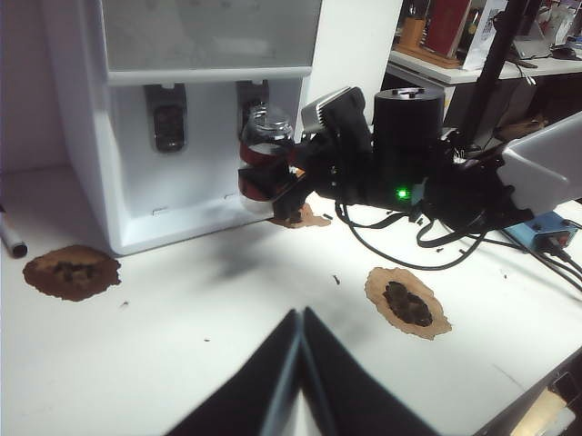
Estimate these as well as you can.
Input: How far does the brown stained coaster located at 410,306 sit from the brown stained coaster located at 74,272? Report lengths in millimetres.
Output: About 399 mm
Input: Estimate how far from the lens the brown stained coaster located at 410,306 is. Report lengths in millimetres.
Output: About 500 mm
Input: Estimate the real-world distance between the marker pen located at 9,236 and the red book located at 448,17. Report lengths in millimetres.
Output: About 1518 mm
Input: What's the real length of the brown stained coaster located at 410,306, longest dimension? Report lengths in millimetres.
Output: About 115 mm
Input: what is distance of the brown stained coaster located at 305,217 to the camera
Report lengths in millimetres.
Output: About 627 mm
